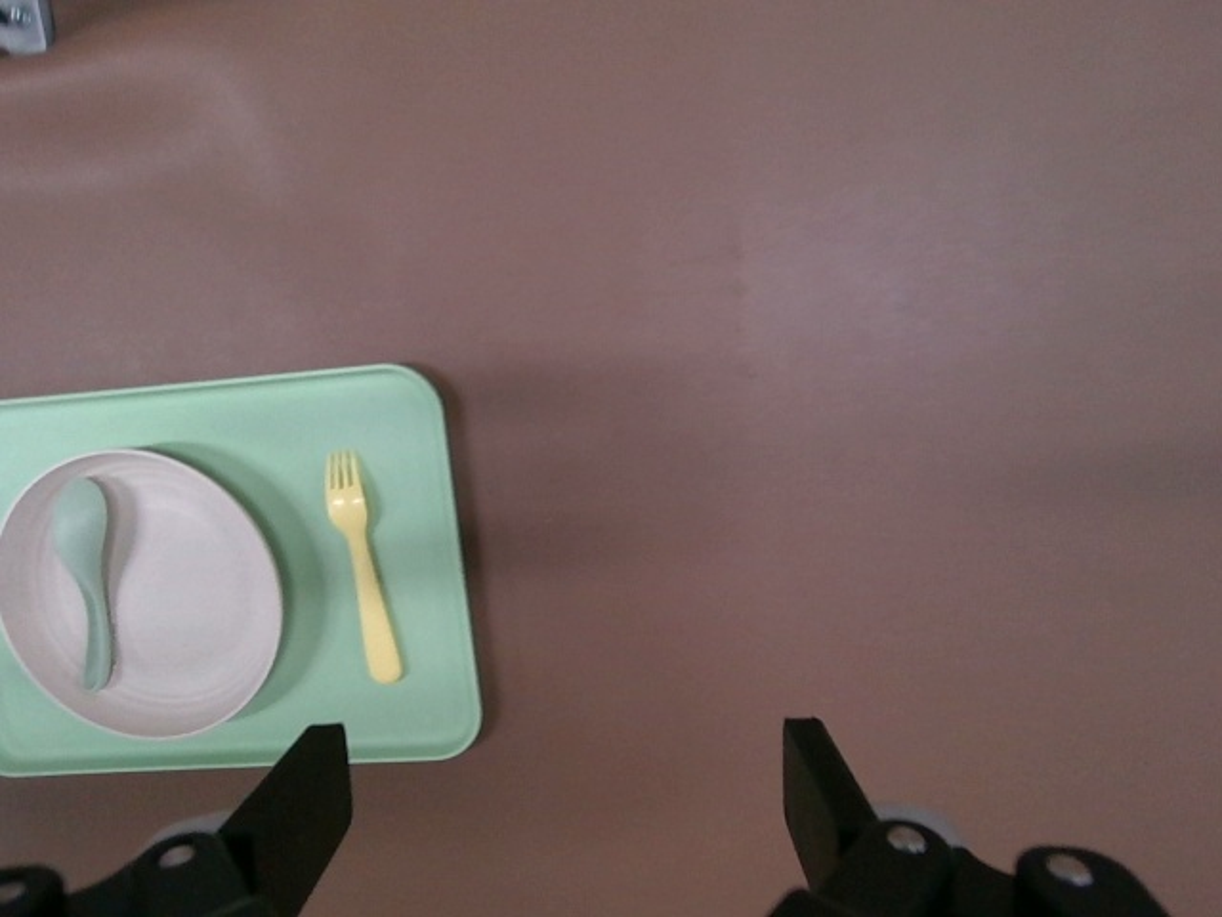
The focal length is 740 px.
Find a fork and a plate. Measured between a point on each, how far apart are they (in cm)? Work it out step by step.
Fork: at (346, 495), depth ≈ 47.1 cm
Plate: at (193, 581), depth ≈ 48.9 cm
Offset in the image plane ≈ 12.4 cm
Depth offset = 48.9 - 47.1 = 1.8 cm
Total distance = sqrt(offset in the image plane^2 + depth offset^2) = sqrt(12.4^2 + 1.8^2) = 12.5 cm
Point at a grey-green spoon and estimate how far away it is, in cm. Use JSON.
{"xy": [79, 524], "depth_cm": 46.4}
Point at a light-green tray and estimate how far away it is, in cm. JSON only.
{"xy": [260, 434], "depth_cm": 47.2}
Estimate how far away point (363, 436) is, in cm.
46.7
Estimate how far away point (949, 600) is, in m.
0.46
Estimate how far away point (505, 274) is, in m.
0.45
